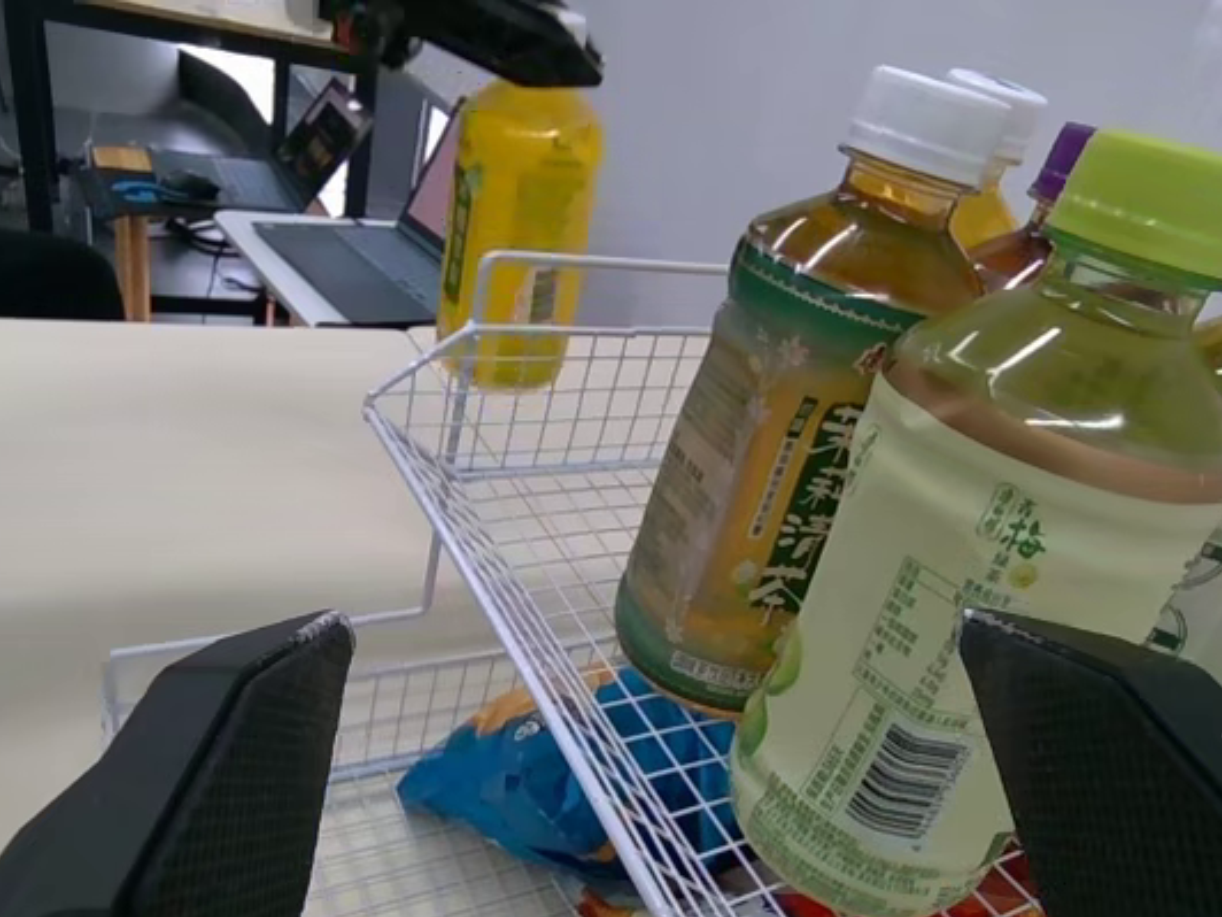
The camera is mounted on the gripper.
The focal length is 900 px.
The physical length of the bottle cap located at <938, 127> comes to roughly 2.7 cm.
